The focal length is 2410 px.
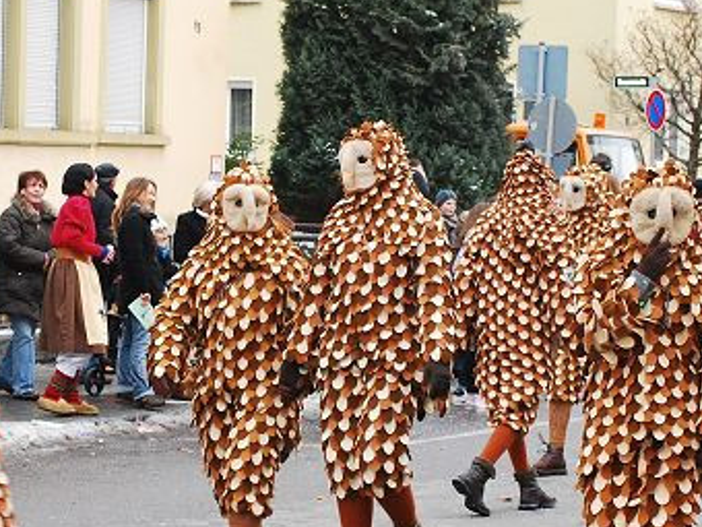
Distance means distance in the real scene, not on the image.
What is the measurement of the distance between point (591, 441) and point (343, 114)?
26.5 metres

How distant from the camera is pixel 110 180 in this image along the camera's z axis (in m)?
19.6

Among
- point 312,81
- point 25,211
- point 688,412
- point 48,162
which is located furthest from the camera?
point 312,81

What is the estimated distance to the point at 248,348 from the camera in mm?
10266

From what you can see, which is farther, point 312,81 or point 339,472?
point 312,81

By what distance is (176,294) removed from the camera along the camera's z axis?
414 inches

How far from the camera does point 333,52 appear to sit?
3470 cm

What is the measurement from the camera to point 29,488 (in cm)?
1392

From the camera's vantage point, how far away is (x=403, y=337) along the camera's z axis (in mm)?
10029

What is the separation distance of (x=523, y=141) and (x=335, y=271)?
580 cm

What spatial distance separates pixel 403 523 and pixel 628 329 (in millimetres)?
2092

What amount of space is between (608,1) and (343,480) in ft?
98.0

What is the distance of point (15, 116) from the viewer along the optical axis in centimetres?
2450

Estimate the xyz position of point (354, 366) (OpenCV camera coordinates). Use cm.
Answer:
(1, 43, 1008)

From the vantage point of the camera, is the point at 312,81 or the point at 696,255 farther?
the point at 312,81

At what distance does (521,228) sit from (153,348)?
3893mm

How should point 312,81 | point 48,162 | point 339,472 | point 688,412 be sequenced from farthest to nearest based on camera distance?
point 312,81 > point 48,162 > point 339,472 > point 688,412

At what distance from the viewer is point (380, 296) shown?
10031 millimetres

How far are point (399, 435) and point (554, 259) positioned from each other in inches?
166

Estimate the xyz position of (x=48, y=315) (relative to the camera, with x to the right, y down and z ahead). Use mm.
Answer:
(-2256, 385, 17900)

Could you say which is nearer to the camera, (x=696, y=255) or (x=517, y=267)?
(x=696, y=255)

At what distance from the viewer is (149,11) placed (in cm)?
2677

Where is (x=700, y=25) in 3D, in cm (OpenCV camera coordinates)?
(555, -377, 3866)
